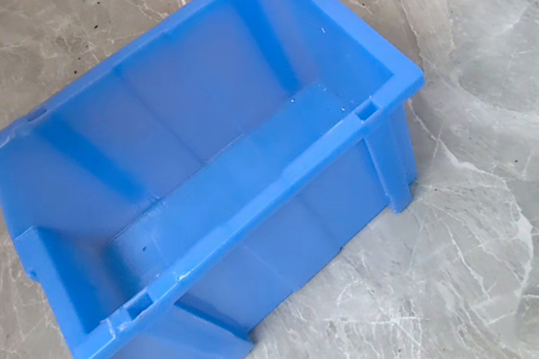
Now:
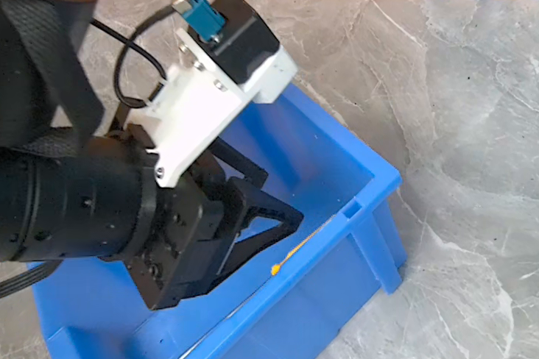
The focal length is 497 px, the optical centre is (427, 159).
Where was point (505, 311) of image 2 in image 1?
[524, 238]
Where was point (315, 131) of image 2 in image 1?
[323, 22]
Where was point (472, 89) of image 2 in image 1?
out of view
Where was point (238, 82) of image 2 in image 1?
moved
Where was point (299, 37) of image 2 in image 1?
out of view
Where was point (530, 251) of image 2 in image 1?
out of view
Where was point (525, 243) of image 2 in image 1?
out of view
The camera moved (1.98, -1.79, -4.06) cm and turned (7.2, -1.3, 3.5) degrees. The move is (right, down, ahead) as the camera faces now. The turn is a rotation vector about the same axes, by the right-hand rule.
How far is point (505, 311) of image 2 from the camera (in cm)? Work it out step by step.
Same point in image 1: (524, 238)
Lens distortion: small, but non-square pixels can throw off triangulation
Estimated depth ≈ 36.3 cm
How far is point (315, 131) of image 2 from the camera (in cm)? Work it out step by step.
Same point in image 1: (323, 22)
Lens distortion: small, but non-square pixels can throw off triangulation
Estimated depth ≈ 36.1 cm
